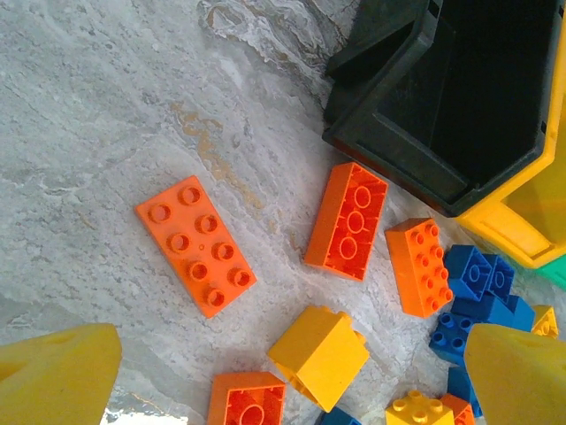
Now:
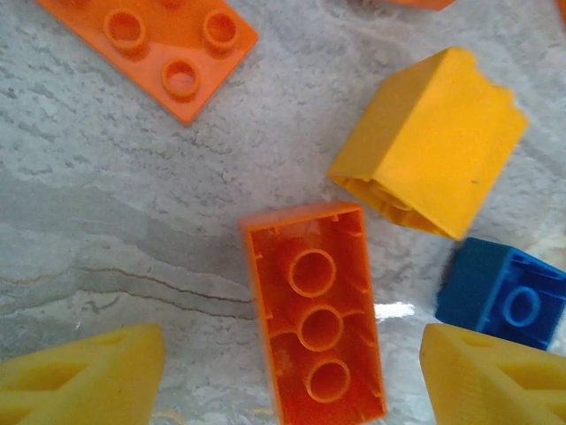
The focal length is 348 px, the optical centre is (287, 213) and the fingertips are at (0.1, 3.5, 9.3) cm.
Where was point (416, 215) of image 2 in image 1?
[309, 392]
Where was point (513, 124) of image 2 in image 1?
[362, 354]
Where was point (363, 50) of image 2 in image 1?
[302, 288]
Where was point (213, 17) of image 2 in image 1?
[241, 273]
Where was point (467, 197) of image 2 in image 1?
[336, 389]
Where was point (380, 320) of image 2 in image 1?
out of view
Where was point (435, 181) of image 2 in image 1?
[323, 380]
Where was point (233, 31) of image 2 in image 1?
[248, 280]
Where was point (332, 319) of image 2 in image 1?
out of view
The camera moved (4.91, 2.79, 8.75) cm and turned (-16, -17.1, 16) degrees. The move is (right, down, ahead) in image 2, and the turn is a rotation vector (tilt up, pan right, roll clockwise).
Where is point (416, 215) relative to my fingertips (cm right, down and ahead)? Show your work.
In image 1: (309, 392)
Lens distortion: small
Without the rotation = (309, 392) rotated by (16, 17.1, -16) degrees = (447, 265)
Parallax in y = 265 − 215 = 50 px
Pixels from centre = 265 − 213 = 52 px
Depth = (focal length × move down − pixels from centre × move ahead) / parallax = (348 × 2.79 − 52 × 8.75) / 50 = (970.92 − 455) / 50 = 515.92 / 50 = 10.3 cm
Right of the camera = (x − centre x) × depth / focal length = (416 − 287) × 10.3 / 348 = 3.8 cm
Down from the camera = (y − centre y) × depth / focal length = (215 − 213) × 10.3 / 348 = 0.1 cm
From the fingertips = (right, down, depth) − fingertips = (3.8, 0.1, 10.3) − (0.1, 3.5, 9.3) = (3.7, -3.4, 1.0) cm
If I closed now, would that point be between the fingertips? no
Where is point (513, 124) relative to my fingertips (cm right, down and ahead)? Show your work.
In image 1: (362, 354)
Lens distortion: small
Without the rotation = (362, 354) rotated by (16, 17.1, -16) degrees = (498, 219)
Parallax in y = 219 − 124 = 95 px
Pixels from centre = 219 − 213 = 6 px
Depth = (focal length × move down − pixels from centre × move ahead) / parallax = (348 × 2.79 − 6 × 8.75) / 95 = (970.92 − 52.5) / 95 = 918.42 / 95 = 9.7 cm
Right of the camera = (x − centre x) × depth / focal length = (513 − 287) × 9.7 / 348 = 6.3 cm
Down from the camera = (y − centre y) × depth / focal length = (124 − 213) × 9.7 / 348 = -2.5 cm
From the fingertips = (right, down, depth) − fingertips = (6.3, -2.5, 9.7) − (0.1, 3.5, 9.3) = (6.2, -6.0, 0.4) cm
If I closed now, would that point be between the fingertips? no
